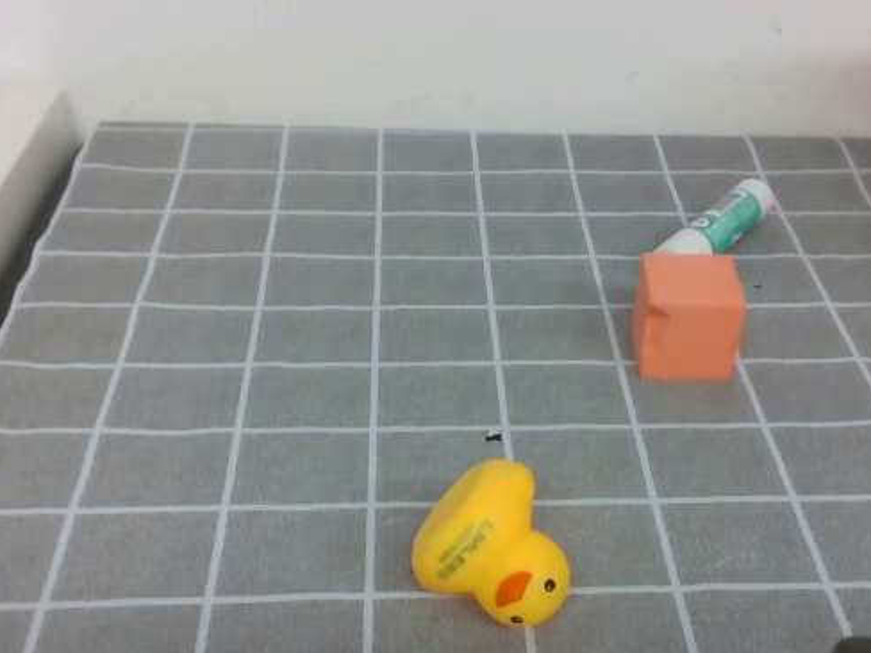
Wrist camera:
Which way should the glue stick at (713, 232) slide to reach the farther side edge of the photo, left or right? Left
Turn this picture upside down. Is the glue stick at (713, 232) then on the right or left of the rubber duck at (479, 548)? Left
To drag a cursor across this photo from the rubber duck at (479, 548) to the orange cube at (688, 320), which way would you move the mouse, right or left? Right
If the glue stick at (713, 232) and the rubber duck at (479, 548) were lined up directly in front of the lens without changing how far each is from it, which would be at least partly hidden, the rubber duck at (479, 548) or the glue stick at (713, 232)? The glue stick
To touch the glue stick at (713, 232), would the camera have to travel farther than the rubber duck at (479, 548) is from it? Yes
